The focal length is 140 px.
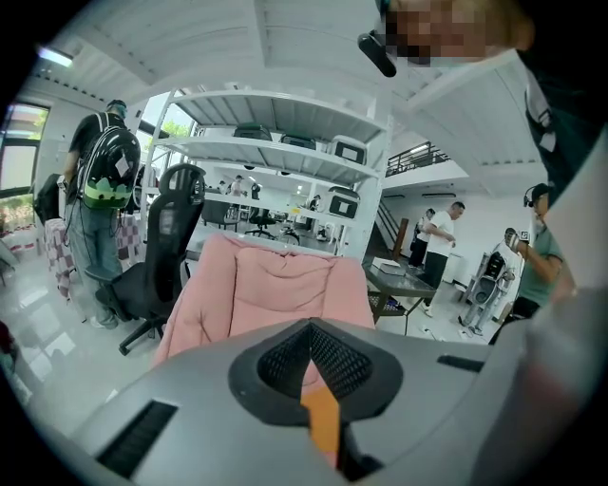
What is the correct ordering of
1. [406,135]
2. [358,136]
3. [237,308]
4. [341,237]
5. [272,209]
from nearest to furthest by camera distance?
[237,308] < [272,209] < [358,136] < [341,237] < [406,135]

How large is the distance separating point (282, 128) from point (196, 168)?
1.155 meters

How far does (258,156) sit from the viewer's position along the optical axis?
114.4 centimetres

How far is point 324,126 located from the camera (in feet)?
3.637

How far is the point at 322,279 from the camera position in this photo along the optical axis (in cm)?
56.0

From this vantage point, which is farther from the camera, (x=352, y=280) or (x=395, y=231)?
(x=395, y=231)

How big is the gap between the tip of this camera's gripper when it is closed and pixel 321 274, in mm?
458

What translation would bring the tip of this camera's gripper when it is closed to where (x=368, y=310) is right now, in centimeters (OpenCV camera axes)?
(21.9, 19.1, 36.6)

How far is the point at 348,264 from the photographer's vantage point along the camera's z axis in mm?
588

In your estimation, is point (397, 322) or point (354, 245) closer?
point (354, 245)

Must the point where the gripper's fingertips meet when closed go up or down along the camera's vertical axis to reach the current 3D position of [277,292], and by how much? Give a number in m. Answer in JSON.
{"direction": "down", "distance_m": 0.126}

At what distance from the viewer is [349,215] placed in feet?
3.855

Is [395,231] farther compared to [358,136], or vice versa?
[395,231]

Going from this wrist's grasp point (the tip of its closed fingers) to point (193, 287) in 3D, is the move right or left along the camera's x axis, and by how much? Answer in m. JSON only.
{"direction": "left", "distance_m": 0.354}

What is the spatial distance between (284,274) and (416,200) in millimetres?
5426

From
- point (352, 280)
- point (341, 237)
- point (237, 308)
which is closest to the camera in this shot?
point (237, 308)

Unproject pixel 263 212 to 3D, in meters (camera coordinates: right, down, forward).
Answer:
(-0.898, -0.683, 2.912)

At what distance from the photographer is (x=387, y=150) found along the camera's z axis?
92.6 cm

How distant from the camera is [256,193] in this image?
2.829 metres

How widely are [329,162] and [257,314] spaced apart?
1087 mm

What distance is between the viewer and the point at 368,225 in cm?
108.0

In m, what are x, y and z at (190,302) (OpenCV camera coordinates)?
(-0.342, 0.171, 0.339)

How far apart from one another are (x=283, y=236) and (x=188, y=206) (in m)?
1.238

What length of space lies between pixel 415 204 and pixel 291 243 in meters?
4.735

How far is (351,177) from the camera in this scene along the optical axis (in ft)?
4.139

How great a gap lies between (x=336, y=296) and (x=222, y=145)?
131.7cm

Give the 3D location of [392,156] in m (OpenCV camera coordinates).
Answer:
(3.181, -3.262, 4.320)
